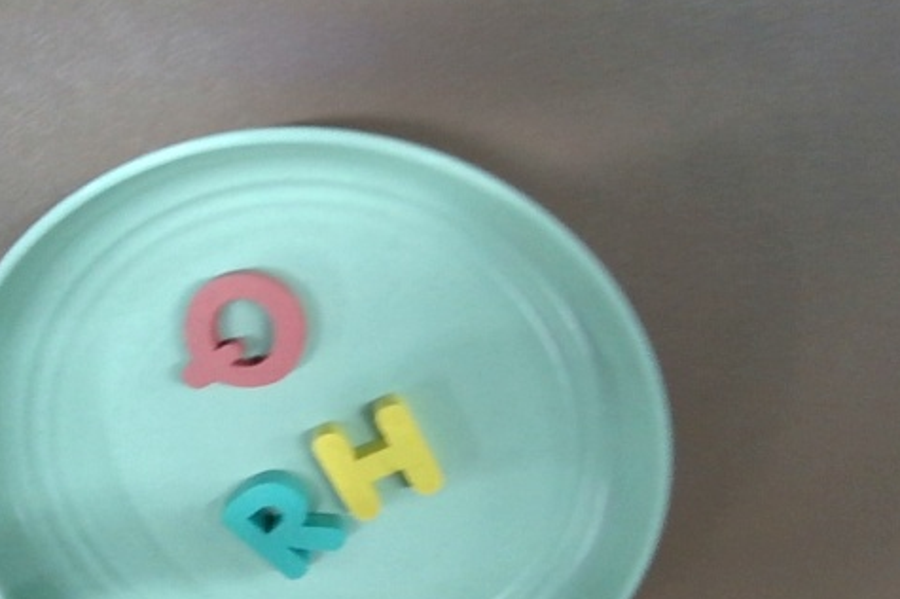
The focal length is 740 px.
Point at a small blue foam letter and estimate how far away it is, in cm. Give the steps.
Location: (270, 512)
Endpoints: (240, 483), (317, 551)
Apparent span = √((317 - 240)² + (551 - 483)²) = 103 px
Real span ≈ 3.1 cm
Depth = focal length × real span / apparent span = 740 × 3.1 / 103 = 22.3 cm
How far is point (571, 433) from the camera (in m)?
0.214
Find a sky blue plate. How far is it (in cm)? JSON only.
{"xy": [91, 469], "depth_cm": 22.5}
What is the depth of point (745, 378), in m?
0.218
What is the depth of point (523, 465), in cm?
22.2
